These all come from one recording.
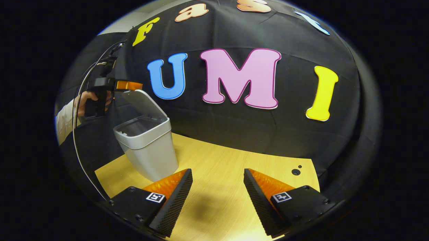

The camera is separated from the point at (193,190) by forty centimetres.
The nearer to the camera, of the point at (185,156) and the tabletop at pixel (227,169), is the tabletop at pixel (227,169).
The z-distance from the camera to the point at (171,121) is seventy-nine centimetres.
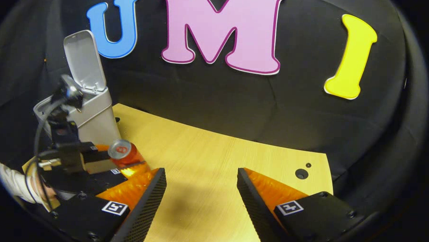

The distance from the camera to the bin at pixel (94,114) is thirty-one centimetres.
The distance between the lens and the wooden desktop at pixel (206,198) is forty-two centimetres.
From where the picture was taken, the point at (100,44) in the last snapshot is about forty-four centimetres away.
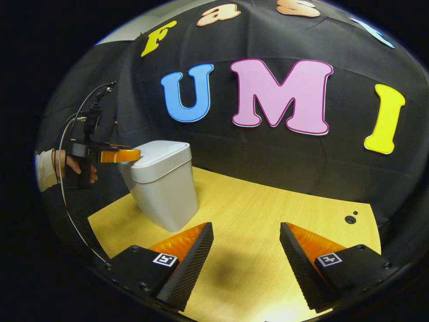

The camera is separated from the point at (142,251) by seven centimetres.
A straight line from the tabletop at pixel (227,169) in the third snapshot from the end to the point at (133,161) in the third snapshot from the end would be forty-eight centimetres long.
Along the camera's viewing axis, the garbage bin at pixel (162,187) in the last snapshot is forty-one centimetres out.
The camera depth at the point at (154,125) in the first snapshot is forty-eight centimetres.
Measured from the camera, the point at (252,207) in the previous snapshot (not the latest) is ten centimetres away.
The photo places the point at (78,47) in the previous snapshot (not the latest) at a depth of twenty-five centimetres.
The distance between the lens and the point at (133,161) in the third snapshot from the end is thirty-seven centimetres.
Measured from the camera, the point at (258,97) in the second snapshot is forty-eight centimetres away.
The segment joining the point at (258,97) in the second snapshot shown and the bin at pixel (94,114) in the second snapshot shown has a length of fifty centimetres.
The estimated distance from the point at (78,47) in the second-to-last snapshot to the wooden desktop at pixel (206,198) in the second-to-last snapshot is sixty-five centimetres.
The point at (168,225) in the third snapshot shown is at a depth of forty-six centimetres.
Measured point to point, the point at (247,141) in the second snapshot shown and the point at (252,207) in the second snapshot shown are fifty-seven centimetres apart.
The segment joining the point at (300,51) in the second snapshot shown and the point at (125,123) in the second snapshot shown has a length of eighty-two centimetres.
